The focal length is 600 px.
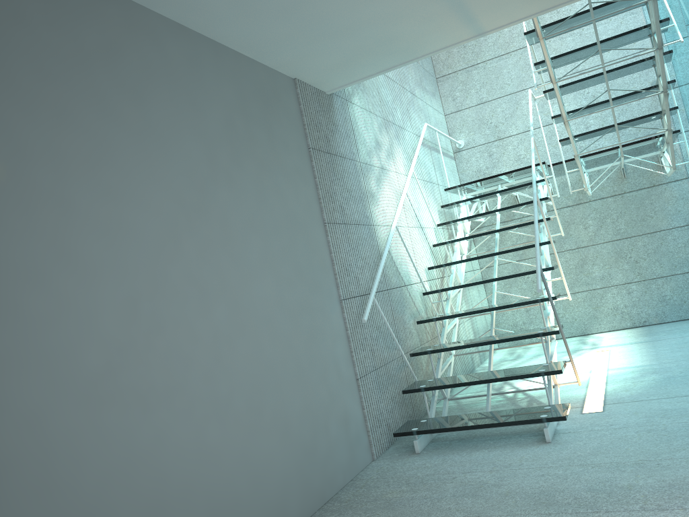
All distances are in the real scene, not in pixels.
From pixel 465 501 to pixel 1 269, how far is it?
1.72 metres

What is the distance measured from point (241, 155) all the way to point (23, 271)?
1173mm

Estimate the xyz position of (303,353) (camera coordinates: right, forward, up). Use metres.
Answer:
(-0.18, 2.61, -0.51)

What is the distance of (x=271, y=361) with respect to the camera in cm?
237

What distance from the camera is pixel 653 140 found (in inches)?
182

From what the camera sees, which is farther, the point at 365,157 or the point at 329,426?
the point at 365,157

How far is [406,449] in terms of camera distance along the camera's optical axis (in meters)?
3.04

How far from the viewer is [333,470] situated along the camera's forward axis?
2608 mm

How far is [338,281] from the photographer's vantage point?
3.05 metres

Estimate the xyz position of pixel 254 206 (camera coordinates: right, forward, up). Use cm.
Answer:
(-38, 253, 13)

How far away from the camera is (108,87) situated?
1911 millimetres

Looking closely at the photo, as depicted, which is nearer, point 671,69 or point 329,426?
point 329,426

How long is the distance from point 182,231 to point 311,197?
1.04m

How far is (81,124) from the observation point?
69.8 inches

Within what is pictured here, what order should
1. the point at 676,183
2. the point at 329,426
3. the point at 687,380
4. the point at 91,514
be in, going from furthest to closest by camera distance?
the point at 676,183, the point at 687,380, the point at 329,426, the point at 91,514

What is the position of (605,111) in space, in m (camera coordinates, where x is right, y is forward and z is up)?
(2.42, 5.51, 1.17)

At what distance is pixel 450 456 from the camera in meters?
2.76

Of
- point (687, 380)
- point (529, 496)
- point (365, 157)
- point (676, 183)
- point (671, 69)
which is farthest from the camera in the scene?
point (676, 183)

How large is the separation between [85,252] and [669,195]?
16.8 ft

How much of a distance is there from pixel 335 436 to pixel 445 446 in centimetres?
61

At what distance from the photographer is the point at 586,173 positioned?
531 centimetres

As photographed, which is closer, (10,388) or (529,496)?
(10,388)

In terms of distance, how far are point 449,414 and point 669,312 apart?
2.85m
